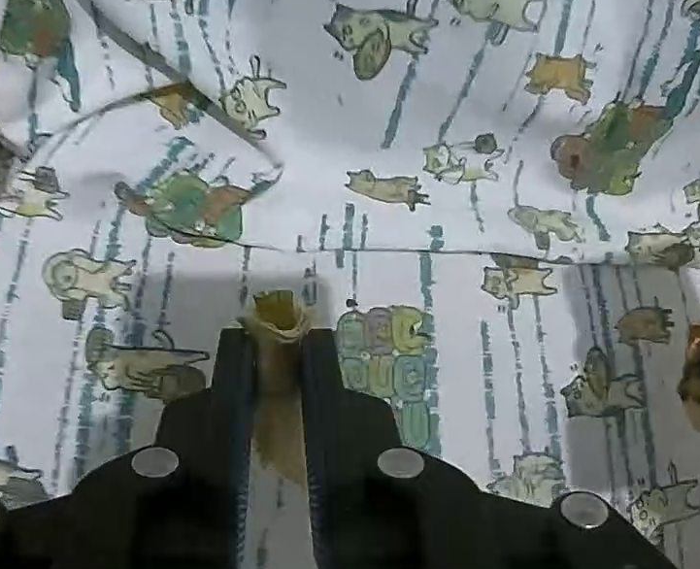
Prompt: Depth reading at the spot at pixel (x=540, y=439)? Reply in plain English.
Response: That's 28.1 cm.

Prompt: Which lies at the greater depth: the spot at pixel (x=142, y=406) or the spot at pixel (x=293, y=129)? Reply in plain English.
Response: The more distant is the spot at pixel (x=293, y=129).

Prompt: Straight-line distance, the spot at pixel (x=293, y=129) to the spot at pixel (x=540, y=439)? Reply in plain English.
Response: Best guess: 20.1 cm.

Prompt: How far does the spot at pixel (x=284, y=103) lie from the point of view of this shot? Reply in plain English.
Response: Approximately 28.6 cm.

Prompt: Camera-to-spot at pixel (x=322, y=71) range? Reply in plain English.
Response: The camera is 27.6 cm from the spot at pixel (x=322, y=71).

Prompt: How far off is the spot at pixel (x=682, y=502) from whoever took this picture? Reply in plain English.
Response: Estimated at 27.8 cm.

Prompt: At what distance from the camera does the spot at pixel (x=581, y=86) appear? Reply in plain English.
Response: Depth: 29.3 cm.

